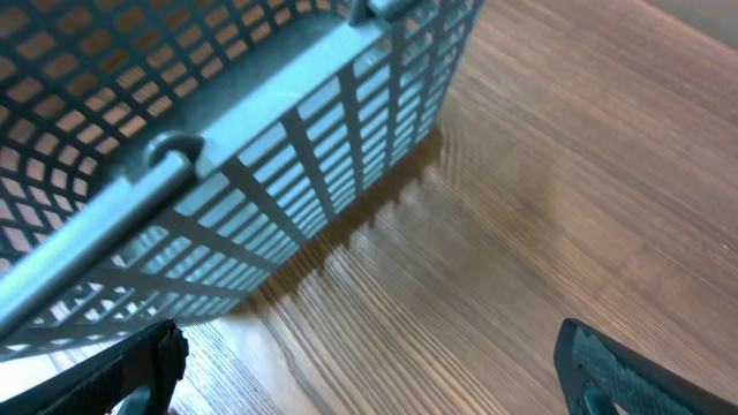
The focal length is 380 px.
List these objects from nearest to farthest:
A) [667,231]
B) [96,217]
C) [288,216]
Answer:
[96,217]
[288,216]
[667,231]

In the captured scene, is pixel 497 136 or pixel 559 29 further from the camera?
pixel 559 29

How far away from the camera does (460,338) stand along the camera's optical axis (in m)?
0.365

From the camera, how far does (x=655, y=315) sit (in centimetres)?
36.0

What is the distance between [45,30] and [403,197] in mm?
352

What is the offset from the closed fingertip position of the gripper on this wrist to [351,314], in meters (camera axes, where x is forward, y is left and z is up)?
(0.285, 0.018, -0.074)

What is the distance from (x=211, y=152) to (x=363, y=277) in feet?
0.911

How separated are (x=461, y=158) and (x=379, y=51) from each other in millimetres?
263

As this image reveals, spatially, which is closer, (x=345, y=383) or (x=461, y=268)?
(x=345, y=383)

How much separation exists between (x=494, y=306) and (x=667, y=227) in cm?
20.3

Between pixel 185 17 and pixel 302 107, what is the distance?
0.287 meters

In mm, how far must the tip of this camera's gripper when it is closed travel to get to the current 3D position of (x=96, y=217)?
98

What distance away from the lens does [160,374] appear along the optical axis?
8.7 centimetres

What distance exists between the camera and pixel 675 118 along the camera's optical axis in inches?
16.94

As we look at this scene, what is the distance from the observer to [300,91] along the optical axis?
143 mm

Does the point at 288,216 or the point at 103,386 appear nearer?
the point at 103,386

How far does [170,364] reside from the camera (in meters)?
0.091

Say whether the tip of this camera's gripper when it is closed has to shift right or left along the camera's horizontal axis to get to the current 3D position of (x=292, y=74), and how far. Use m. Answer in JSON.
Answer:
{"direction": "left", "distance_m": 0.029}

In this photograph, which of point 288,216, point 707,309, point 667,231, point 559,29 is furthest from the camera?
point 559,29

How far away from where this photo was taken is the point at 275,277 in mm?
399

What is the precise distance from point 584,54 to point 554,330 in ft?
1.129

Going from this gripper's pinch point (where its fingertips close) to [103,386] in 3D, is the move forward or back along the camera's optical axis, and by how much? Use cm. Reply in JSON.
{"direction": "back", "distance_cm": 2.6}

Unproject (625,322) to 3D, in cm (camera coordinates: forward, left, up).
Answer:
(35.9, -24.9, -11.0)

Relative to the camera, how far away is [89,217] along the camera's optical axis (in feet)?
0.401

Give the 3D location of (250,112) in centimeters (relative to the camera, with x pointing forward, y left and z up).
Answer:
(14.0, 4.5, 3.6)

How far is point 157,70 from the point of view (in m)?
0.390

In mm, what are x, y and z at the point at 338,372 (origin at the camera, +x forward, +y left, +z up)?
(363, 30, -160)
